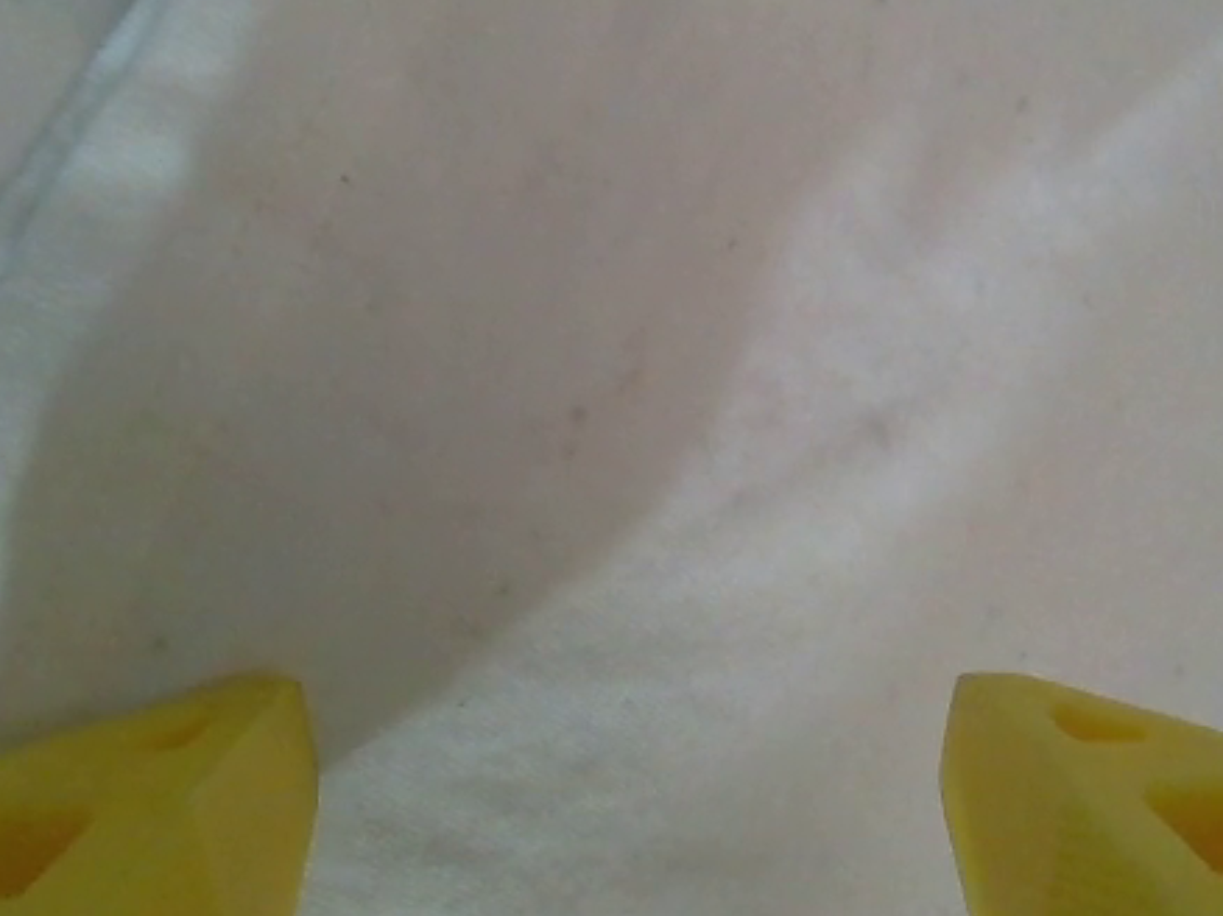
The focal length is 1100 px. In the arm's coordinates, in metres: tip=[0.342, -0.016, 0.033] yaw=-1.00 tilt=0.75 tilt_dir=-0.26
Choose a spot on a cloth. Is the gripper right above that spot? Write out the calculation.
Cloth: pixel (833, 216)
Where the gripper would land: (533, 684)
Gap right in the picture: about 0.040 m
Gap up in the picture: about 0.048 m
Picture right, in the arm's axes = (cos(yaw), sin(yaw)) = (cos(-1.00), sin(-1.00)) = (0.540, -0.841)
Picture up, in the arm's axes = (-sin(yaw), cos(yaw)) = (0.841, 0.540)
Move = gap right * picture right + gap up * picture up = 0.040 * (0.540, -0.841) + 0.048 * (0.841, 0.540) = (0.062, -0.008) m
Goal = tip + move = (0.342, -0.016) + (0.062, -0.008) = (0.404, -0.024) m
Length of the move = sqrt(0.062^2 + (-0.008)^2) = 0.063 m
Lined up (within 0.02 m)? 0.063 >= 0.02, so no
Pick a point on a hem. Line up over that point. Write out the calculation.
Hem: pixel (23, 325)
Where the gripper would land: (533, 684)
Gap right in the picture: about -0.044 m
Gap up in the picture: about 0.034 m
Picture right, in the arm's axes = (cos(yaw), sin(yaw)) = (cos(-1.00), sin(-1.00)) = (0.540, -0.841)
Picture up, in the arm's axes = (-sin(yaw), cos(yaw)) = (0.841, 0.540)
Move = gap right * picture right + gap up * picture up = -0.044 * (0.540, -0.841) + 0.034 * (0.841, 0.540) = (0.005, 0.055) m
Goal = tip + move = (0.342, -0.016) + (0.005, 0.055) = (0.347, 0.039) m
Length of the move = sqrt(0.005^2 + 0.055^2) = 0.055 m
Lined up before the move (within 0.02 m)? 0.055 >= 0.02, so no
